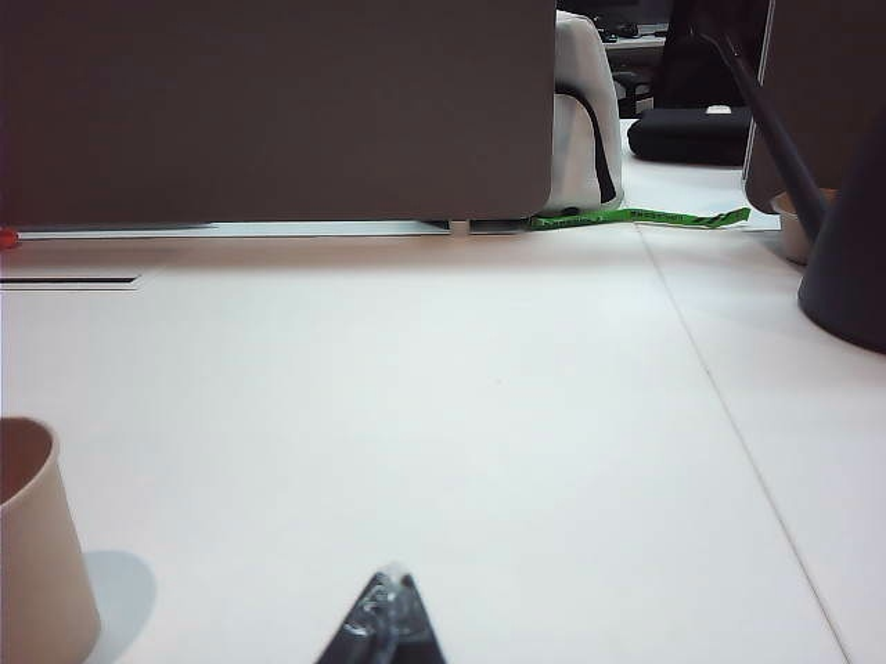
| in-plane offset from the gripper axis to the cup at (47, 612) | 14.8 centimeters to the left / 13.7 centimeters down. |
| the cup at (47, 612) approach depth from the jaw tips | 8.4 centimeters. |
